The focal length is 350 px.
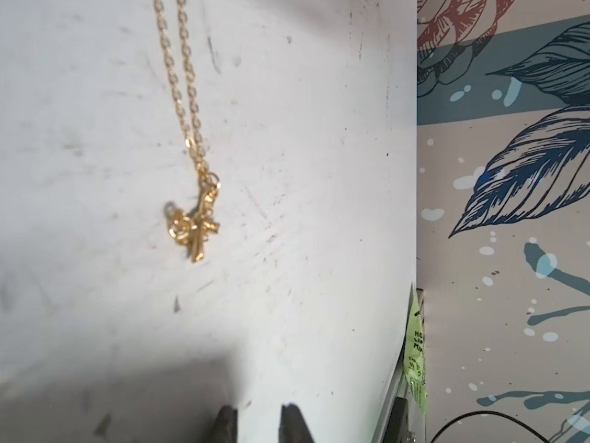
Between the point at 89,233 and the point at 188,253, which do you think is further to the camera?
the point at 188,253

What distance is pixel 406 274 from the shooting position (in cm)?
38.6

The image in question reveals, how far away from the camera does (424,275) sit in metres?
0.535

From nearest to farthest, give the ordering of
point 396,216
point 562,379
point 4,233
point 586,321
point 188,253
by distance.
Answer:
point 4,233
point 188,253
point 396,216
point 586,321
point 562,379

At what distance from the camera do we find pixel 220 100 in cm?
9.1

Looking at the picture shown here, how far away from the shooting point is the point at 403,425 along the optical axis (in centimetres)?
32.1

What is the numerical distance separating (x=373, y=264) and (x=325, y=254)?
0.100 m

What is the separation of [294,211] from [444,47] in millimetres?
421

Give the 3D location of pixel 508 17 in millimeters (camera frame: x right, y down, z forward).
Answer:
(234, -214, 423)

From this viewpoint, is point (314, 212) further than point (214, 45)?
Yes

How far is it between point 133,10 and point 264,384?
105mm

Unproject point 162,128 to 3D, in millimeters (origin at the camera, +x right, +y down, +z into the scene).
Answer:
(-29, -19, 73)

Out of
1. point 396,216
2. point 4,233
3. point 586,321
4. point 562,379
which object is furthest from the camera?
point 562,379

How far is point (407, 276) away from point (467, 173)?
0.557 ft

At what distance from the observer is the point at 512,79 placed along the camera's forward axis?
1.420 feet

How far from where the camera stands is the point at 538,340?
1.587 ft

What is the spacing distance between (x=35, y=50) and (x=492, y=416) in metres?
0.650

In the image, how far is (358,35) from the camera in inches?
8.08

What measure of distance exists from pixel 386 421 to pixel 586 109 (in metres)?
0.366

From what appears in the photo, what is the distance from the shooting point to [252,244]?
0.108 meters

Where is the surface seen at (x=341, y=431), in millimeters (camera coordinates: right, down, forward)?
(24, 108, 199)

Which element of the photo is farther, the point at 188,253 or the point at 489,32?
the point at 489,32

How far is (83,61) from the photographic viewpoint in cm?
5.6
